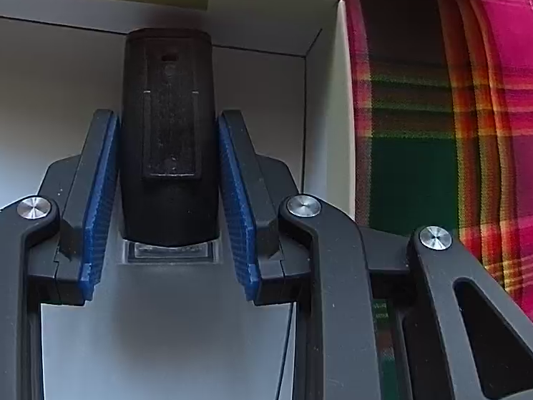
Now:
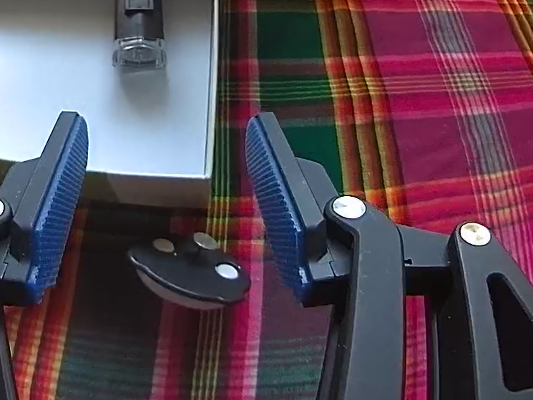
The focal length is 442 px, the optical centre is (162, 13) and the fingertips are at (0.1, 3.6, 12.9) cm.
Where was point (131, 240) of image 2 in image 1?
out of view
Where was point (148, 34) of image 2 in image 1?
[191, 225]
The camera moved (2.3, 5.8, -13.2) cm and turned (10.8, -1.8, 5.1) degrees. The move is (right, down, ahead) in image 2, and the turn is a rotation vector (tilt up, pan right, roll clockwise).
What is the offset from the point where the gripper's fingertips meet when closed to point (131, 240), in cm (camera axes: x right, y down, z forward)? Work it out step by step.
Same point in image 1: out of view, so can't triangulate
Estimated depth ≈ 16.7 cm
Right of the camera ≈ -1.3 cm
Down from the camera ≈ 9.5 cm
Offset = (right, down, depth) − fingertips = (-1.3, 9.5, 16.7) − (0.1, 3.6, 12.9) = (-1.4, 5.9, 3.8) cm
Is that point where the fingertips would close? no
